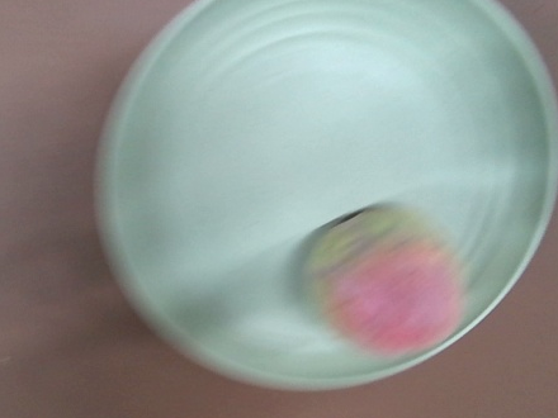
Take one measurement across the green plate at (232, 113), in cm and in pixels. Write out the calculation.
Actual size ≈ 21.8 cm
Opposite edges: (187, 9), (470, 327)
Size in the image = √((470 − 187)² + (327 − 9)²) = 426 px
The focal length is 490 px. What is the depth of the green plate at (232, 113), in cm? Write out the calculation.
Distance from the camera = focal length × actual size ÷ size in the image = 490 × 21.8 ÷ 426 = 25.1 cm
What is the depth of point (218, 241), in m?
0.27
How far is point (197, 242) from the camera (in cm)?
27.4
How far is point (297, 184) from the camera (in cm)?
26.0
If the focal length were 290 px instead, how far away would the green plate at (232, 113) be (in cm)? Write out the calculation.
Distance from the camera = focal length × actual size ÷ size in the image = 290 × 21.8 ÷ 426 = 14.8 cm
